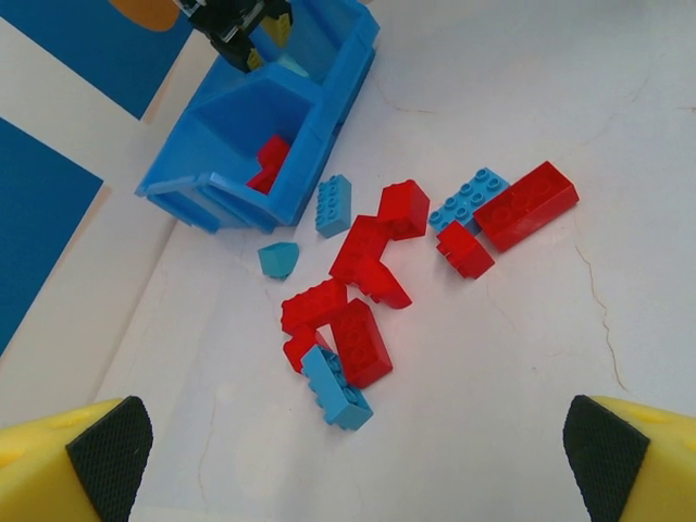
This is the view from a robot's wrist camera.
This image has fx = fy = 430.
Which is it for the small teal brick near (334, 190) to reach the red lego near (545, 193): farther from the camera, or closer to it?
a. farther
b. closer
b
versus the blue bin near (257, 100), is the red lego near (545, 193) farther or closer in camera depth?
a. closer
b. farther
a
On the image's horizontal axis, does the red lego near (545, 193) fall left or right of the small teal brick near (334, 190)?
a. left
b. right
b
I'm trying to figure out the layout here. Is the red lego near (545, 193) on the left or the right of the blue bin near (257, 100) in the photo?
a. left
b. right
b
To get the small teal brick near (334, 190) onto the blue bin near (257, 100), is the required image direction down or up?
a. up
b. down
a
In the displayed image, does the red lego near (545, 193) lie down or up relative to the blue bin near (257, 100)?
a. up
b. down
b
